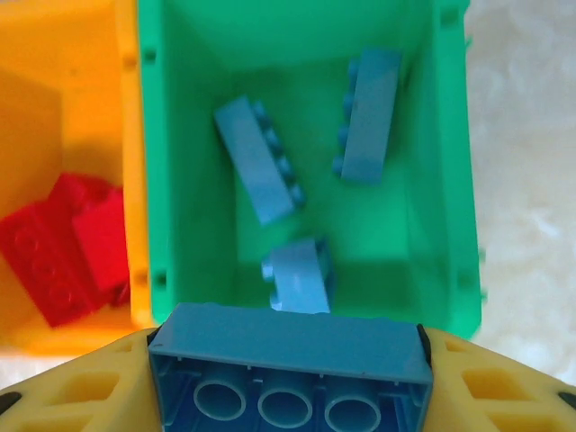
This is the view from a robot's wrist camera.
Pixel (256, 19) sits 158 mm from the camera.
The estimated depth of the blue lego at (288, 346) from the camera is 68 mm.
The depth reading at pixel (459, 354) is 66 mm.
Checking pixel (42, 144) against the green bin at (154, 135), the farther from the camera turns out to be pixel (42, 144).
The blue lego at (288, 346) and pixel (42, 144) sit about 230 mm from each other.
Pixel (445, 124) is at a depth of 119 mm.
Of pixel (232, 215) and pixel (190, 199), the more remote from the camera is pixel (232, 215).
